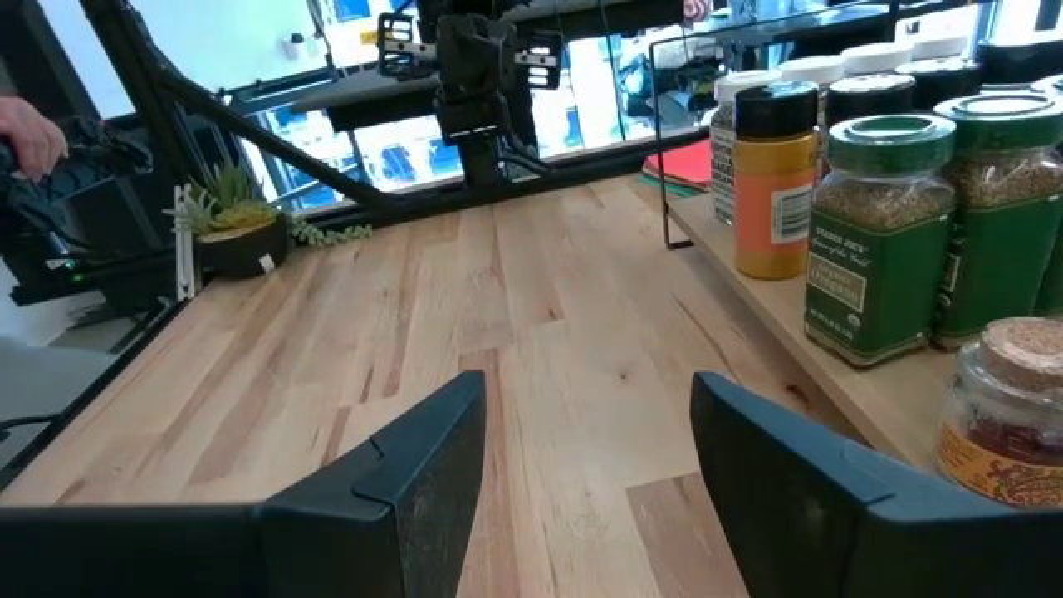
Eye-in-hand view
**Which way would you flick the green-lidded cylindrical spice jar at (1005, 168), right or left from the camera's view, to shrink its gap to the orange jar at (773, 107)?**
left

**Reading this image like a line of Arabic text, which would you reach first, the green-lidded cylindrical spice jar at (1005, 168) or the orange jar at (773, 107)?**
the green-lidded cylindrical spice jar

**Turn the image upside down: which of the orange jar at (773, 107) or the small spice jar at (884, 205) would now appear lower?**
the orange jar

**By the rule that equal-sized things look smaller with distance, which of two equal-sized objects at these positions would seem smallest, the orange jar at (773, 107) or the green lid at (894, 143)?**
the orange jar

